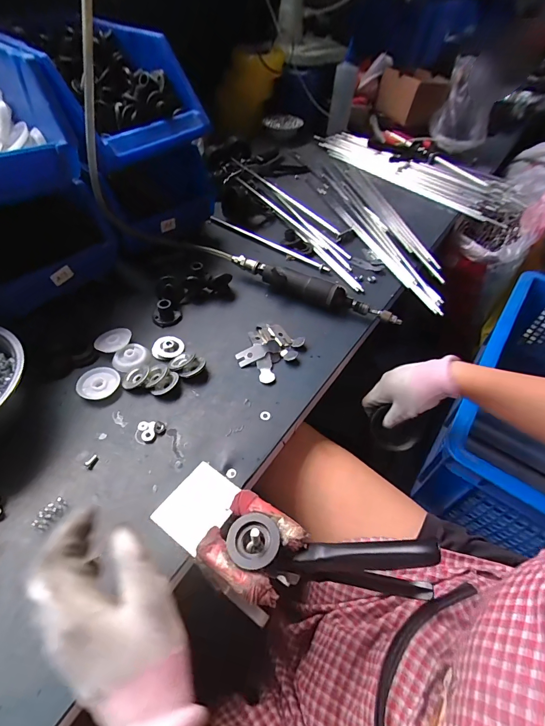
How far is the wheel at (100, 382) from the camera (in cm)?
45.8
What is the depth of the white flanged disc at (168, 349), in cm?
50.2
